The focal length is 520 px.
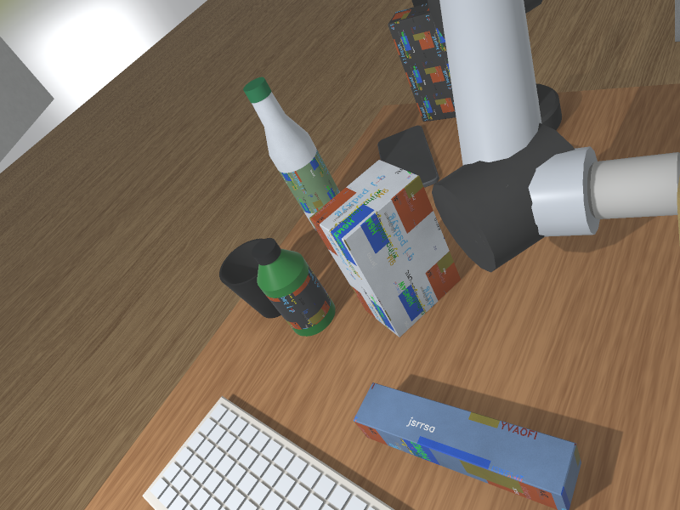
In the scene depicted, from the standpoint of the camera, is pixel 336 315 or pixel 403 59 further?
pixel 403 59

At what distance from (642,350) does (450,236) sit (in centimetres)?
25.7

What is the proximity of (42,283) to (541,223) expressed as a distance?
105.49 inches

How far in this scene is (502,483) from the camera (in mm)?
418

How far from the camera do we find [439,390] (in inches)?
20.30

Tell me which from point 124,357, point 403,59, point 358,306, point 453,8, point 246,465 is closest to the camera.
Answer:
point 453,8

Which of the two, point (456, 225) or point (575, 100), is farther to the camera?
point (575, 100)

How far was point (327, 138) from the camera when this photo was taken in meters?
2.381

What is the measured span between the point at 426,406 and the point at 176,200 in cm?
233.3

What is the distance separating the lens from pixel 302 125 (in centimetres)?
258.3

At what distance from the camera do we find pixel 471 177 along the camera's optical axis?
1.460 ft

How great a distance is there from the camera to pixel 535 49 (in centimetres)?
217.5

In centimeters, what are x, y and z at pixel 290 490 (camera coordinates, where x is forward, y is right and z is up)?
(49.1, -4.7, -22.1)

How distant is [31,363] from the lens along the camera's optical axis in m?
2.112

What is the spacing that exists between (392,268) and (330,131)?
1.981 metres

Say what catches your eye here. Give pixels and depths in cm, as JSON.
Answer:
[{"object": "bottle", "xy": [292, 151], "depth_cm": 67.6}, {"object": "box", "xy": [473, 444], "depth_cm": 42.7}, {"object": "phone", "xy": [410, 154], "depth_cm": 80.3}]

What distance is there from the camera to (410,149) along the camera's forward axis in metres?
0.812

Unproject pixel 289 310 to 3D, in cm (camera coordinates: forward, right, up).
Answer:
(60.6, -5.8, -6.4)
